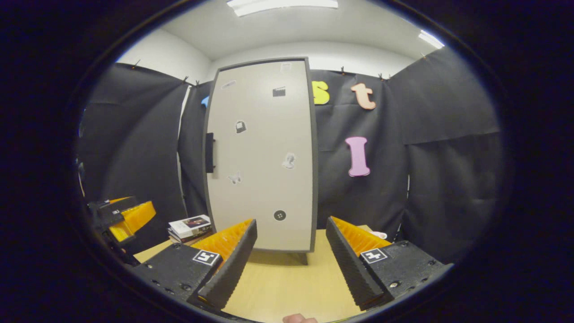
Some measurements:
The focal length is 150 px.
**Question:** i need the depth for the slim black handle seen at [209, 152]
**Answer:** Somewhere near 44 cm.

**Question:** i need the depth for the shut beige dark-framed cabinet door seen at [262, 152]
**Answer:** Somewhere near 44 cm.

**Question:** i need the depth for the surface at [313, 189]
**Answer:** Somewhere near 43 cm.

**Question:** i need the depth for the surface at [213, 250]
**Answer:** Somewhere near 8 cm.

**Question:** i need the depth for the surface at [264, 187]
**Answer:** Somewhere near 44 cm.

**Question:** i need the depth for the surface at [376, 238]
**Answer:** Somewhere near 9 cm.

